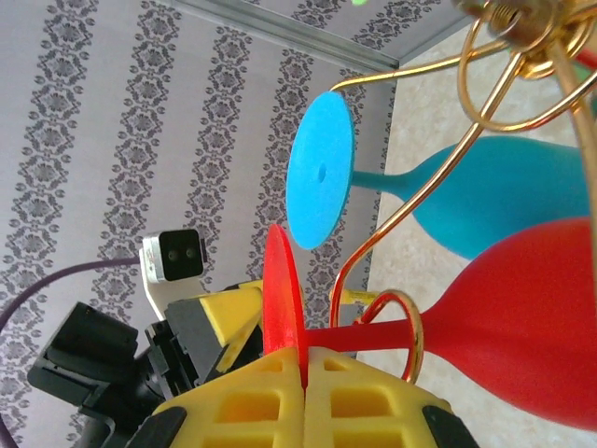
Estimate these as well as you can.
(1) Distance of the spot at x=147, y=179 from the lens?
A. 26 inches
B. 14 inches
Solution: A.
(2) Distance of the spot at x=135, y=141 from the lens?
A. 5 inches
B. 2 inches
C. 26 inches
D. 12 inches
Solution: C.
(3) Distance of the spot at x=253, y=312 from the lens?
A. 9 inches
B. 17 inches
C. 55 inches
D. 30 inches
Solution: A.
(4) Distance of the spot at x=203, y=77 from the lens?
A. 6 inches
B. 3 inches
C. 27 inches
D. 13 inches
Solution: C.
